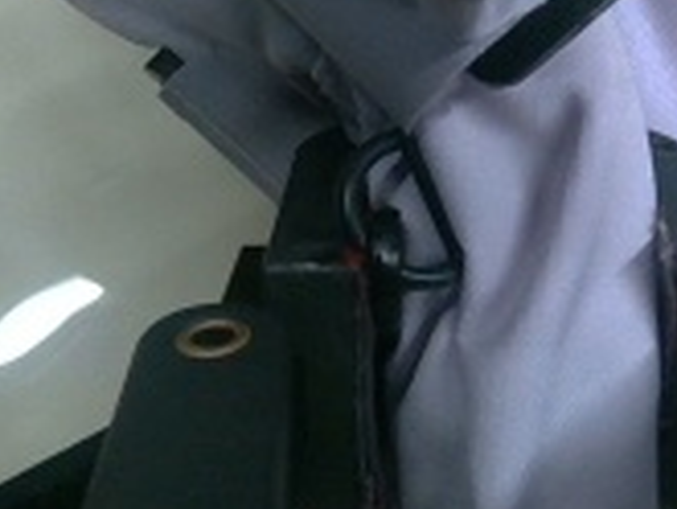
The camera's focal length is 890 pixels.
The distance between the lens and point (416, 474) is 83 mm.
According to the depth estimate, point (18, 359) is 249 mm from the camera.
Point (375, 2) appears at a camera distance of 80 mm.
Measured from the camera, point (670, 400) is 77 mm away.
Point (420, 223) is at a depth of 85 mm.
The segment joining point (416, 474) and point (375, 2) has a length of 43 mm.
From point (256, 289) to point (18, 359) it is 180 mm.
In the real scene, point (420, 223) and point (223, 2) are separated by 36 mm, point to point.
